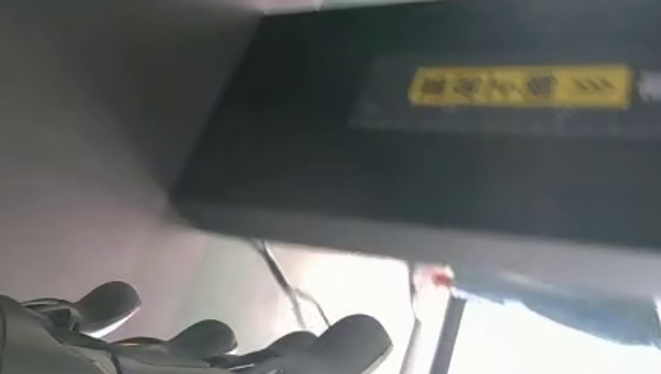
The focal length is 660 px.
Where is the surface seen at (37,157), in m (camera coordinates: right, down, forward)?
(-0.121, -0.012, 0.256)

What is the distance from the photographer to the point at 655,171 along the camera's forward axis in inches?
9.51

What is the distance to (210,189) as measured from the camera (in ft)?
1.06

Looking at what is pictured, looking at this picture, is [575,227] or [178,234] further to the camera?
[178,234]

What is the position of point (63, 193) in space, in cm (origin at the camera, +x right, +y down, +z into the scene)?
(-11.5, 0.3, 26.8)

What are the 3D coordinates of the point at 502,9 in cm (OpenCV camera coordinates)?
(7.6, -8.1, 31.4)

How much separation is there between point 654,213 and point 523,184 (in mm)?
43

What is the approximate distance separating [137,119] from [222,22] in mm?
86

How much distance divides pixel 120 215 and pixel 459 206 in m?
0.15

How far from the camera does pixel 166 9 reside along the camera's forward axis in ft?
1.05

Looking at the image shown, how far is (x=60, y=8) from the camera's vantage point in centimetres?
26.2

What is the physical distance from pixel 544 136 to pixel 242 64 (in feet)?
0.57

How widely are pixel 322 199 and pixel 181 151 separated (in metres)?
0.09

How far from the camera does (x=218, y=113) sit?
13.88 inches

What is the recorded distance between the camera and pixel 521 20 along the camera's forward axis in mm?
306

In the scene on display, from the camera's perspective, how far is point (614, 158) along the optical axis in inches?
9.84

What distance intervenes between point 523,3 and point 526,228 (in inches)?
4.60

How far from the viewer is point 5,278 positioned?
9.66 inches

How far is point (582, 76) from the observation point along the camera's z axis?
0.28 metres
